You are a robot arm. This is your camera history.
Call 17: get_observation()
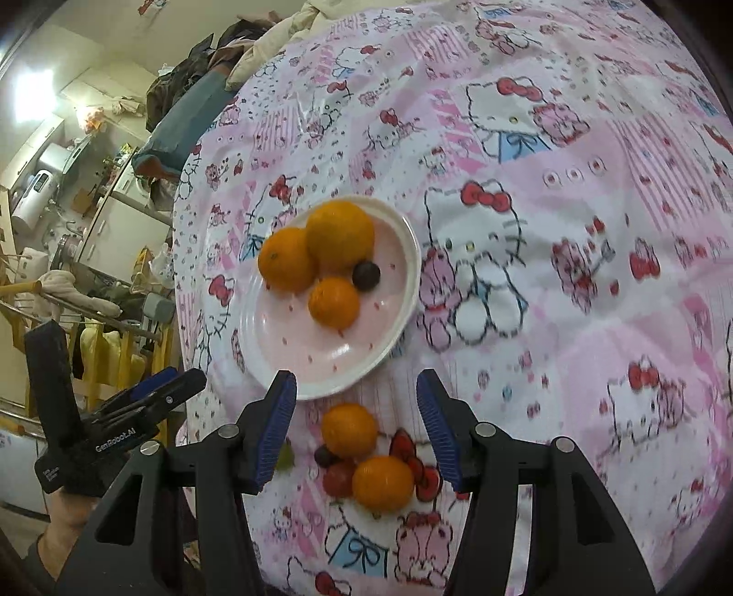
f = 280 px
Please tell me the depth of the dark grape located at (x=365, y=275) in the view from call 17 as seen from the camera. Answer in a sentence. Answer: The distance from the camera to the dark grape located at (x=365, y=275) in the view from call 17 is 23.6 cm.
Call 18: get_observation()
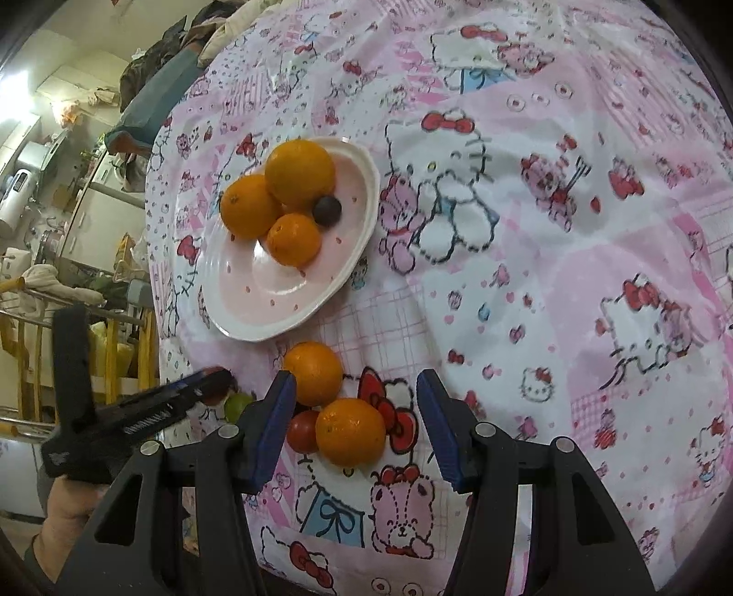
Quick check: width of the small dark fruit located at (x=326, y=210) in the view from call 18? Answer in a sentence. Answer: The breadth of the small dark fruit located at (x=326, y=210) in the view from call 18 is about 2.6 cm.
